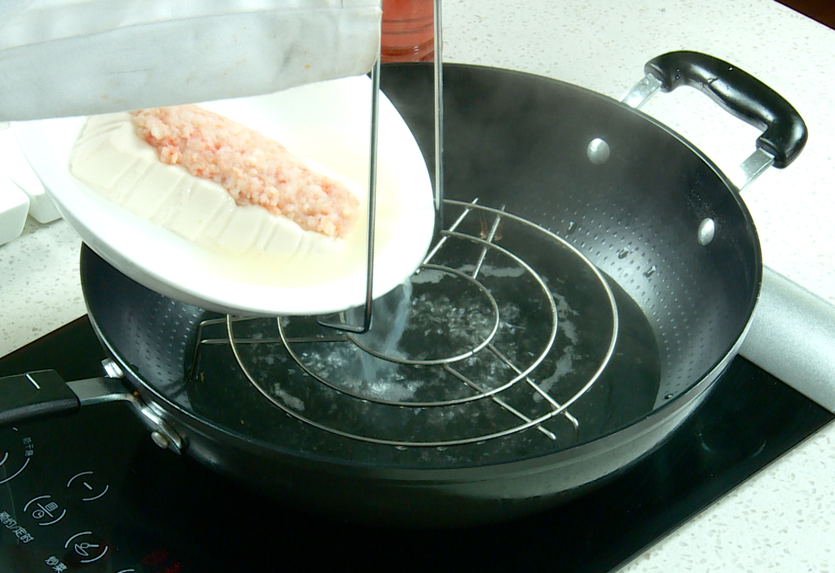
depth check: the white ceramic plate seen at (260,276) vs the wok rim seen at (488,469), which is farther The white ceramic plate.
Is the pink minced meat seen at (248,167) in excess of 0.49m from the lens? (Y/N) Y.
